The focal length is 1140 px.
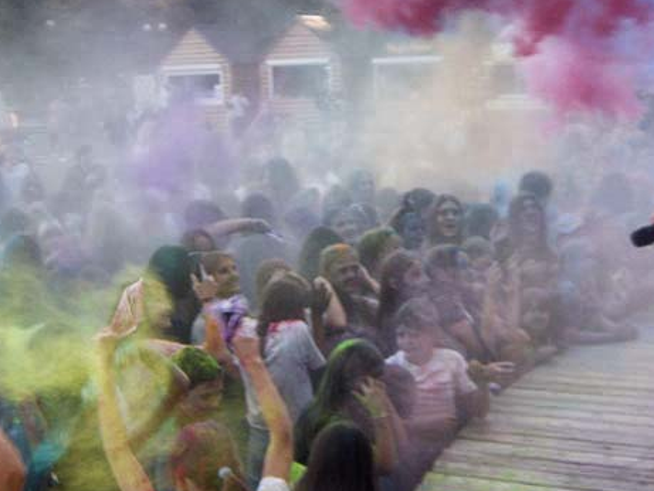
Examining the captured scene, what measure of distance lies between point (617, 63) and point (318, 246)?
7.19 ft

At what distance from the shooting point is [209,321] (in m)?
4.56

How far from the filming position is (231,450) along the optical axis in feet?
10.7

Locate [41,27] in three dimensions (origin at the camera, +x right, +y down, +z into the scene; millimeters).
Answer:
(-4944, -3800, 20279)

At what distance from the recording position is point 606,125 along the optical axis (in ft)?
32.7

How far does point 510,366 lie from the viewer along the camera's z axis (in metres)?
6.37

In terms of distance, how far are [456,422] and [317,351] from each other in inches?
41.2

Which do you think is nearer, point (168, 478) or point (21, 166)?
point (168, 478)

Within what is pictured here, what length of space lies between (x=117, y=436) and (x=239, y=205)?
5.90 metres

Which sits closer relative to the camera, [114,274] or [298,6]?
[114,274]

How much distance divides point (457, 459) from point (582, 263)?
3.05m

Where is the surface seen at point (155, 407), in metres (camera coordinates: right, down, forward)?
(-0.54, 0.51, 3.69)

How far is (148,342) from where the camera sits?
4000 mm

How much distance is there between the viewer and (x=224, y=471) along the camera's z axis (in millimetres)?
3111

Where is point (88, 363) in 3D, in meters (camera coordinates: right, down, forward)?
(-0.83, 0.41, 4.15)

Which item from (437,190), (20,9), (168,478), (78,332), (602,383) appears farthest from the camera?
(20,9)

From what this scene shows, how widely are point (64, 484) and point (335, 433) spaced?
0.87 m

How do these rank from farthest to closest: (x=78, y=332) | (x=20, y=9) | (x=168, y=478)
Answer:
(x=20, y=9), (x=78, y=332), (x=168, y=478)

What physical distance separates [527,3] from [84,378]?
206 centimetres

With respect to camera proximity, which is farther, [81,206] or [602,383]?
[81,206]

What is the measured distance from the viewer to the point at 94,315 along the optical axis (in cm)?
556

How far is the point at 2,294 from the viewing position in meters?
5.49

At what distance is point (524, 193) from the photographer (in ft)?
25.3
